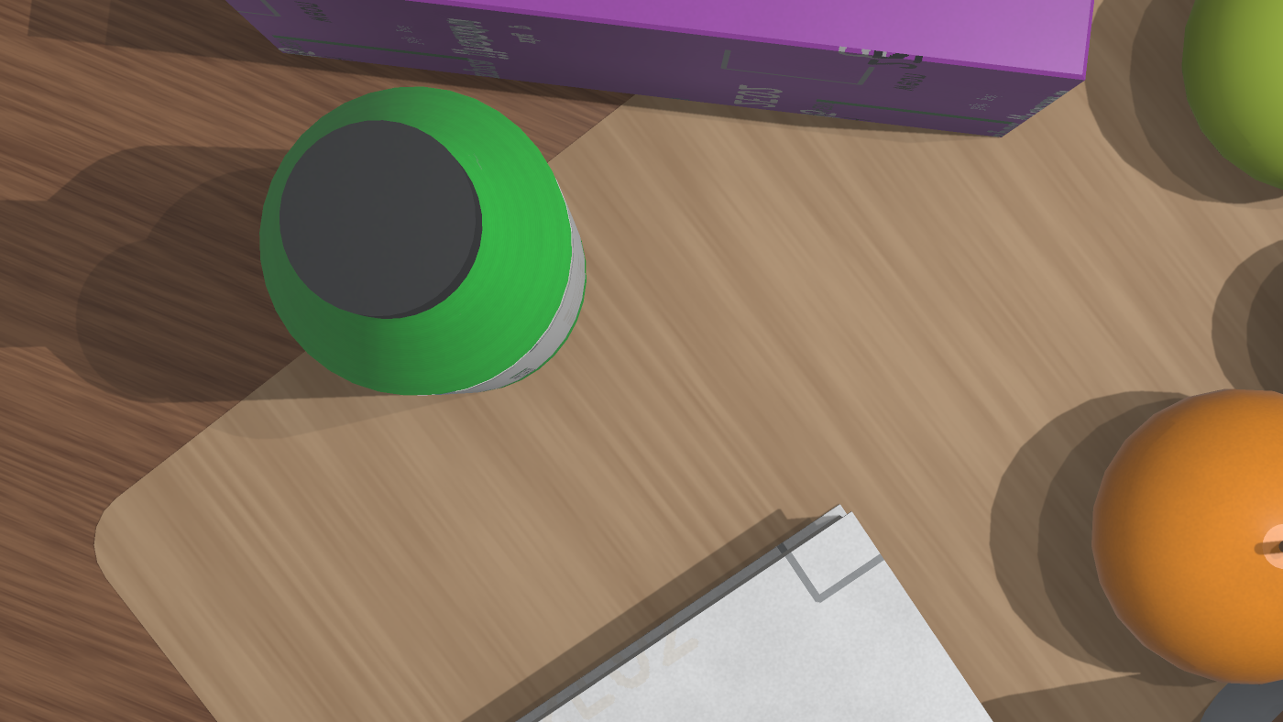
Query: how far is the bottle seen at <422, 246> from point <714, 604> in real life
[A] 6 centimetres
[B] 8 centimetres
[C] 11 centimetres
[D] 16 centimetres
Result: [D] 16 centimetres
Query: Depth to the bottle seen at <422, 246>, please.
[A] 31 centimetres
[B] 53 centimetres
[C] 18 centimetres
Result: [A] 31 centimetres
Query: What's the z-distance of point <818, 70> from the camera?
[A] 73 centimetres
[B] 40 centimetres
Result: [B] 40 centimetres
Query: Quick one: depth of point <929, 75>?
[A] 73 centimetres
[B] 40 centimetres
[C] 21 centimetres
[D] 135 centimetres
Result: [B] 40 centimetres
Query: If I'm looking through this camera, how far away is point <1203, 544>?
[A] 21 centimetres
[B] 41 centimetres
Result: [B] 41 centimetres
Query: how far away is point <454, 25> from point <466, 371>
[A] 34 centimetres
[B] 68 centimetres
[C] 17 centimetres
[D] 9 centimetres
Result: [D] 9 centimetres
